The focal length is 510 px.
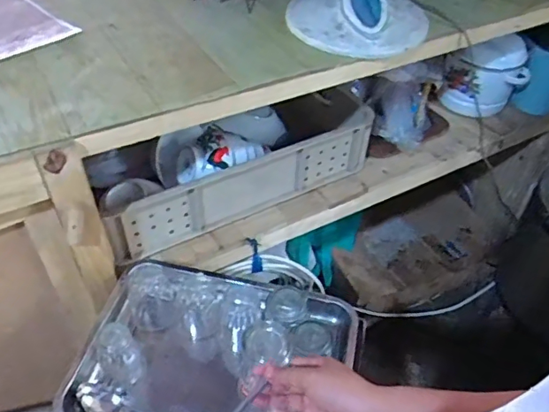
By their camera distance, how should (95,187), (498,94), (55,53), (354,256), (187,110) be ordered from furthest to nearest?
(354,256), (498,94), (95,187), (55,53), (187,110)

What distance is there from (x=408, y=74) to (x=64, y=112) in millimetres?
809

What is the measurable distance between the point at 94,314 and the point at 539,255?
3.100 ft

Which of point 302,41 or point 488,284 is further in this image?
point 488,284

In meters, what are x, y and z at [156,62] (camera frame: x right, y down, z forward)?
(-0.187, -0.228, 0.810)

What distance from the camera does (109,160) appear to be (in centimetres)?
101.6

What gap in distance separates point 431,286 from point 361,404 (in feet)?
3.838

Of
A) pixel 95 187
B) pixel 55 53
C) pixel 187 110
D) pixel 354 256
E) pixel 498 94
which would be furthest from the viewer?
pixel 354 256

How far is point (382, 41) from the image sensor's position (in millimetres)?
854

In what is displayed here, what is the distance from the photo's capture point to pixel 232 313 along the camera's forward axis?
73.7 centimetres

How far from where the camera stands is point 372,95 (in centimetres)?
118.3

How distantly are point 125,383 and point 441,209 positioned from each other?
1.272 metres

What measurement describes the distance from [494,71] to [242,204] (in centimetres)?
69.1

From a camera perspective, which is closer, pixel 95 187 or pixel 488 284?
pixel 95 187

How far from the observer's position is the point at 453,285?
157.9cm

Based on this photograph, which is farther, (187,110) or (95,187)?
(95,187)

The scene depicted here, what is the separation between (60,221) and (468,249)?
1.284 metres

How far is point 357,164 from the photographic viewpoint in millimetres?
1137

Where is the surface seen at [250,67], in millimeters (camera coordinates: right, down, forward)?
(-40, -232, 855)

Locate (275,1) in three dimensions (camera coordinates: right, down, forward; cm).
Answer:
(0.2, -41.4, 103.1)

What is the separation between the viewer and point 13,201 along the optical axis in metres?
0.667

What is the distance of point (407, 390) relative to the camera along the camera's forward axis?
1.593ft

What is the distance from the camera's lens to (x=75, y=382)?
77.2 cm
